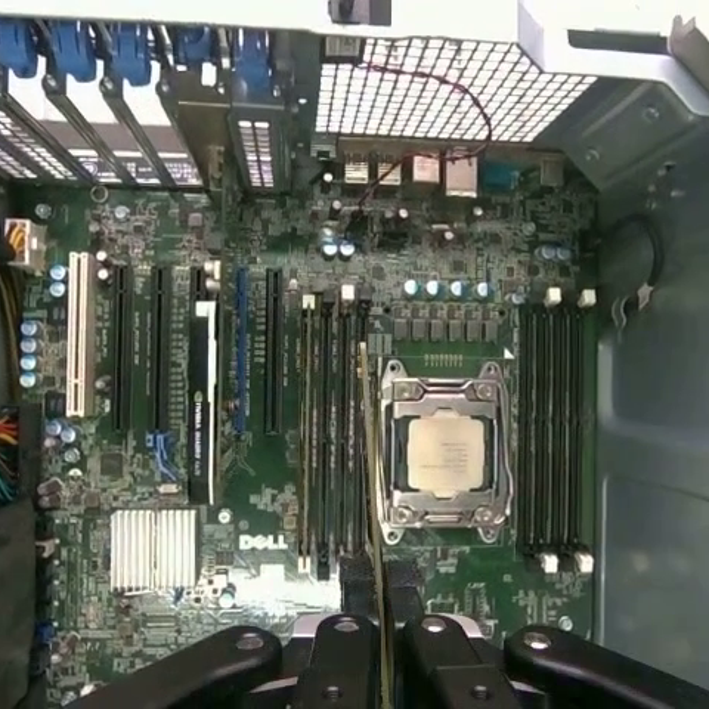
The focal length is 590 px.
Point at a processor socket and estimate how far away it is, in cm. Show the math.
Location: (448, 476)
Edges: (446, 378), (446, 526)
Apparent size = 526 − 378 = 148 px
Actual size ≈ 8.3 cm
Distance = focal length × actual size ÷ apparent size = 590 × 8.3 ÷ 148 = 33.1 cm
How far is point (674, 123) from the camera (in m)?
0.220
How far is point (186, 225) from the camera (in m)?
0.321
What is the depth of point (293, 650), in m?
0.112
